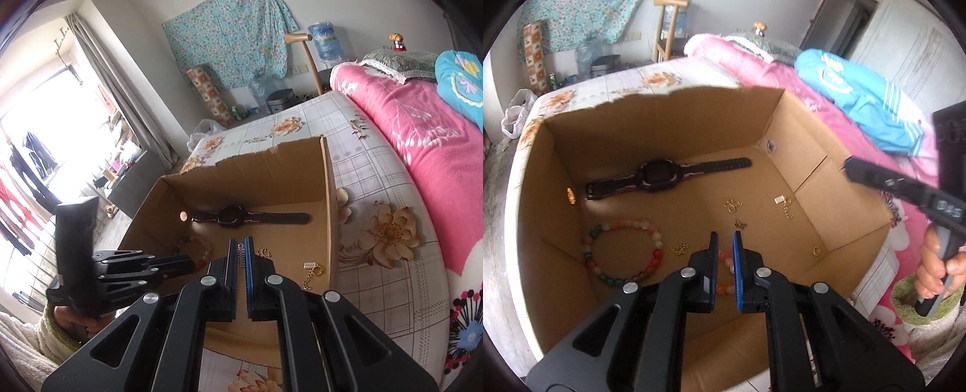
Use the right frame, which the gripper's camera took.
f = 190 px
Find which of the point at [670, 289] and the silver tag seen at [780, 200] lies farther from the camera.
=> The silver tag seen at [780, 200] is more distant.
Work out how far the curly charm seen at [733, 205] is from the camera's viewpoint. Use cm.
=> Depth: 22.9 centimetres.
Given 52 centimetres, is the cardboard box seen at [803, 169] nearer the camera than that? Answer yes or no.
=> Yes.
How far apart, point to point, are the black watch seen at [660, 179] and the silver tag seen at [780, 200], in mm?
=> I'd say 162 millimetres.
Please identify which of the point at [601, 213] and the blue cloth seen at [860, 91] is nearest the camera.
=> the point at [601, 213]
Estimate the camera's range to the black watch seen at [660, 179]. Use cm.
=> Roughly 20.8 centimetres from the viewpoint.
